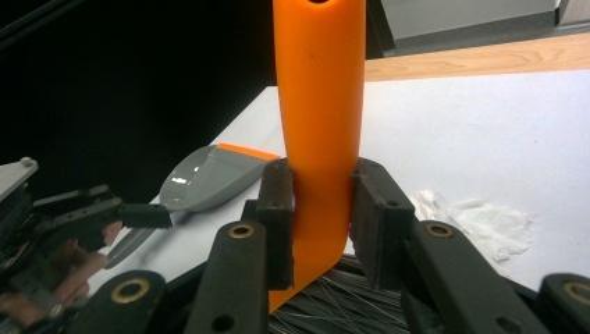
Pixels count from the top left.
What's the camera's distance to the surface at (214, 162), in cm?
Somewhere near 52.6 centimeters.
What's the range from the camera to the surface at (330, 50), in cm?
That's 7.7 centimeters.
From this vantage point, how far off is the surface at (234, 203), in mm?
Roughly 406 millimeters from the viewpoint.
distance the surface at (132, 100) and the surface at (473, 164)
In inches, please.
Close to 33.3 inches.
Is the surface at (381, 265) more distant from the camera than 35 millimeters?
yes
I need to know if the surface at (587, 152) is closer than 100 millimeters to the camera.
no
